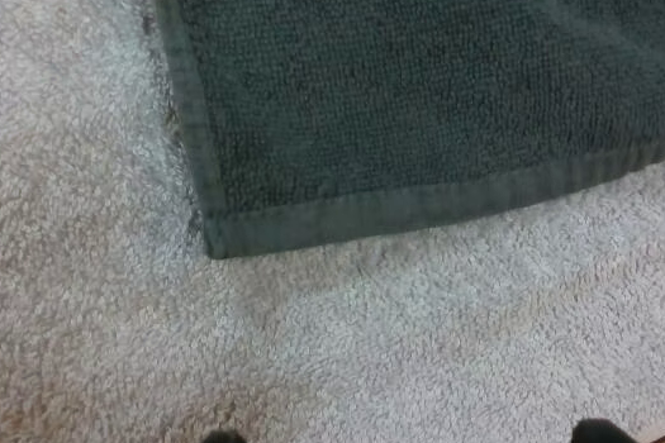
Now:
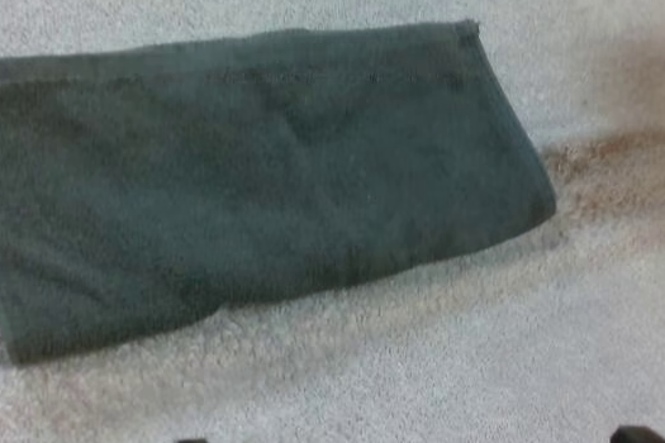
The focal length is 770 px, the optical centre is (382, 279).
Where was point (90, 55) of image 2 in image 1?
out of view
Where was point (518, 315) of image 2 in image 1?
out of view
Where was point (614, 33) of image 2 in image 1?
out of view
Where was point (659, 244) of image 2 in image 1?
out of view
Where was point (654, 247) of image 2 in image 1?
out of view
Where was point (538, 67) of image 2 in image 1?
out of view
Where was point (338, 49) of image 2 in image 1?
out of view
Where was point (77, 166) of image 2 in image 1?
out of view
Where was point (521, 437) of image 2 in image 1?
out of view
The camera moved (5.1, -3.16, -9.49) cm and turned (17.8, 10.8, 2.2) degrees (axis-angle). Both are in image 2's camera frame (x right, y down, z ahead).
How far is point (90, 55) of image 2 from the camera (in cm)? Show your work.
In image 1: out of view, so can't triangulate
Estimated depth ≈ 36.2 cm
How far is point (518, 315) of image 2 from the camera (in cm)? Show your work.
In image 1: out of view, so can't triangulate
Estimated depth ≈ 43.9 cm
